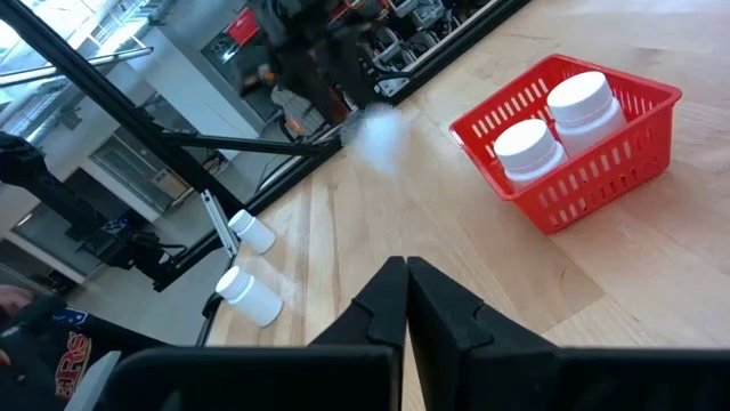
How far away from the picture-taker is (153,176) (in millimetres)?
4129

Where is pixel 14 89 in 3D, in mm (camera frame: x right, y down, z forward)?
(-3552, -1196, 3694)

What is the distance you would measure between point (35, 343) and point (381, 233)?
1160 millimetres

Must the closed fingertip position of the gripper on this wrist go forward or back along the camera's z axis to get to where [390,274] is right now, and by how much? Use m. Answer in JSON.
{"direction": "back", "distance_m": 0.019}

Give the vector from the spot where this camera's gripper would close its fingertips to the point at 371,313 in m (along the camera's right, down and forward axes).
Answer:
(-0.010, 0.001, -0.040)

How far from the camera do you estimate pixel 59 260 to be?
372.5cm

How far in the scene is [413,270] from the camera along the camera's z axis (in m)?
0.093

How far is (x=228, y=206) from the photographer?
771 mm

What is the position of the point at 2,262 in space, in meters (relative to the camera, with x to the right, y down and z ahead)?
(-3.451, 0.512, 3.475)

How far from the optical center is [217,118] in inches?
178.02

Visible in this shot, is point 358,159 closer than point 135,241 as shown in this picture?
Yes

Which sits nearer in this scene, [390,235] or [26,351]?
[390,235]

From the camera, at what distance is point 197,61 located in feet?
14.093

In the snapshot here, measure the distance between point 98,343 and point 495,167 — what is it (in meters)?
1.273

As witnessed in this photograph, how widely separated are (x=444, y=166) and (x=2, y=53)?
187.30 inches

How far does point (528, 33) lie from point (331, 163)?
39.7cm

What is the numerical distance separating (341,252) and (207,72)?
182.78 inches

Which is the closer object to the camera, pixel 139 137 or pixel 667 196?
pixel 667 196

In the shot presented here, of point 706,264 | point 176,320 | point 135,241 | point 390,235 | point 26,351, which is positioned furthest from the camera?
point 176,320

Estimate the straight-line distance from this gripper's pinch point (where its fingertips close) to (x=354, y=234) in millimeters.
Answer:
348

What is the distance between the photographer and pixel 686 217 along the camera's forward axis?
214mm

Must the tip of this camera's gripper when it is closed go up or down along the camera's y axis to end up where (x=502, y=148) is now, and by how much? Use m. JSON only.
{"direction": "up", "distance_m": 0.059}

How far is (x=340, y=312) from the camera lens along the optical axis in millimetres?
361

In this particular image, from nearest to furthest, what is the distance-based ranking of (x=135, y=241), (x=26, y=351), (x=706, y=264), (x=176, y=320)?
(x=706, y=264), (x=135, y=241), (x=26, y=351), (x=176, y=320)

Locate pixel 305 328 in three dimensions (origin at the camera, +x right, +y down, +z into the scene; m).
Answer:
(-0.063, 0.124, 0.380)

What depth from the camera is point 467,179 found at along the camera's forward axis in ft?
1.266

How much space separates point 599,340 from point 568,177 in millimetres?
97
